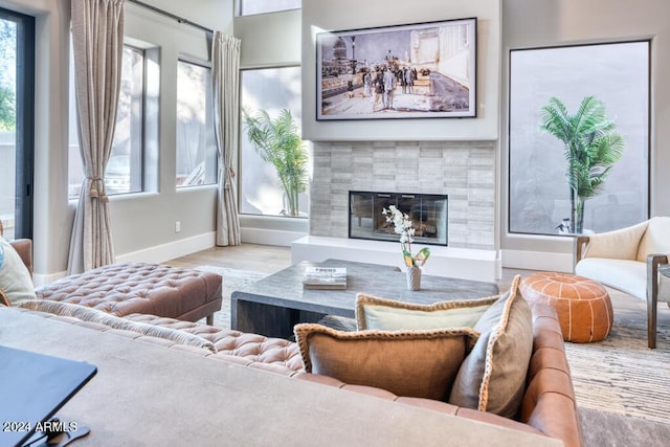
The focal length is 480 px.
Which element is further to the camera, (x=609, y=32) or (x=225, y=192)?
(x=225, y=192)

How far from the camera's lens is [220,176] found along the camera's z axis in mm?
6543

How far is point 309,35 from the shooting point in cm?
550

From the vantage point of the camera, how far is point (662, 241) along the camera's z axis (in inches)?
149

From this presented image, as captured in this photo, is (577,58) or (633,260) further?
(577,58)

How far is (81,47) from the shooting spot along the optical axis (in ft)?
14.0

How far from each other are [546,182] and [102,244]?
4.76 m

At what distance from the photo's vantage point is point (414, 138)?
511 centimetres

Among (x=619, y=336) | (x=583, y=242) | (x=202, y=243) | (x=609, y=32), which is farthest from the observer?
(x=202, y=243)

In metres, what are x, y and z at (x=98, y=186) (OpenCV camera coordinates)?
(-2.23, -0.35, 4.54)

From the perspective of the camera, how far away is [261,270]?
5219mm

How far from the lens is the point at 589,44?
5.17 meters

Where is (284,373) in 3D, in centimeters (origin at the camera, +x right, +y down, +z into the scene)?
(-14, 40, 129)

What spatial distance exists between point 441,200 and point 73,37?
12.7 feet

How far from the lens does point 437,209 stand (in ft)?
17.3

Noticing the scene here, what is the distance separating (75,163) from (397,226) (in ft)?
11.1

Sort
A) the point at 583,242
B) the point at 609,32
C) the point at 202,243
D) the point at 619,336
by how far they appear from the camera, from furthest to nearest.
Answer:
the point at 202,243, the point at 609,32, the point at 583,242, the point at 619,336

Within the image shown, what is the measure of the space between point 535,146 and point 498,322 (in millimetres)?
4878

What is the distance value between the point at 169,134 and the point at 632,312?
504 cm

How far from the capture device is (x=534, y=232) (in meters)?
5.52

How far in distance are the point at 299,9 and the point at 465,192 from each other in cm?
329

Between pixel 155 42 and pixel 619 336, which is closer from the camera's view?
pixel 619 336

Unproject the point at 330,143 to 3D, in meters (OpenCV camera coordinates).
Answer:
(-0.06, -0.94, 5.69)
